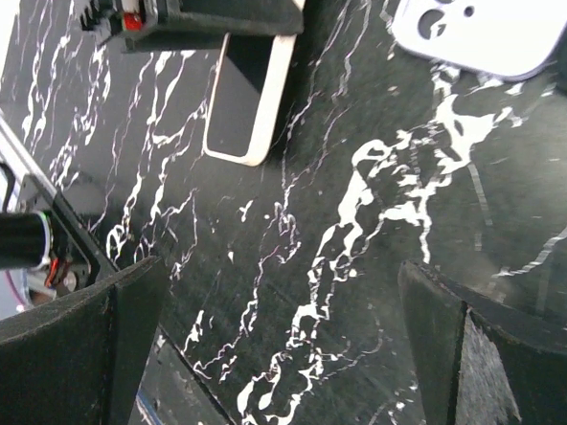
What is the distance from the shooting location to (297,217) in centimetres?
25.8

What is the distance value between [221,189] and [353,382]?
6.19 inches

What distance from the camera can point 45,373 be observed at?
8.0cm

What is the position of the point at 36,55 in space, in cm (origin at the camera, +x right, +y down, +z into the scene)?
(-30.1, -19.2, 51.9)

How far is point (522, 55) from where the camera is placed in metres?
0.177

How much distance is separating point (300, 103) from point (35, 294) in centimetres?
41.8

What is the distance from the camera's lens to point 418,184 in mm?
210

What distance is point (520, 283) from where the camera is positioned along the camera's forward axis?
0.585ft

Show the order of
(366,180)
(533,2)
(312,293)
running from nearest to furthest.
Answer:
(533,2) < (366,180) < (312,293)

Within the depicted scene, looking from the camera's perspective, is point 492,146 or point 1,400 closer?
point 1,400

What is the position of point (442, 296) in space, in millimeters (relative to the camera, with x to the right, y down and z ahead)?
(40, 21, 104)

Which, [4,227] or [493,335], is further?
[4,227]

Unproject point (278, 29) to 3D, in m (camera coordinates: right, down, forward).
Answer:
(-0.003, -0.095, 0.215)

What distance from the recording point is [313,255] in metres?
0.250

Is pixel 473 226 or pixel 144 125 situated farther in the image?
pixel 144 125

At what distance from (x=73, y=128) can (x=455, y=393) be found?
463 millimetres

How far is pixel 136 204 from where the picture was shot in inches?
14.62

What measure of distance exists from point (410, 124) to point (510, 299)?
97 mm

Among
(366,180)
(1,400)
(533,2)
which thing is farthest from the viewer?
(366,180)

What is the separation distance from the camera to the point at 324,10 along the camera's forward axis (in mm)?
249

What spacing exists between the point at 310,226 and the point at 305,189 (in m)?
0.023

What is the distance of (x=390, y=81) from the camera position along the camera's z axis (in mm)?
221

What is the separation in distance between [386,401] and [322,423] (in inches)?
1.87
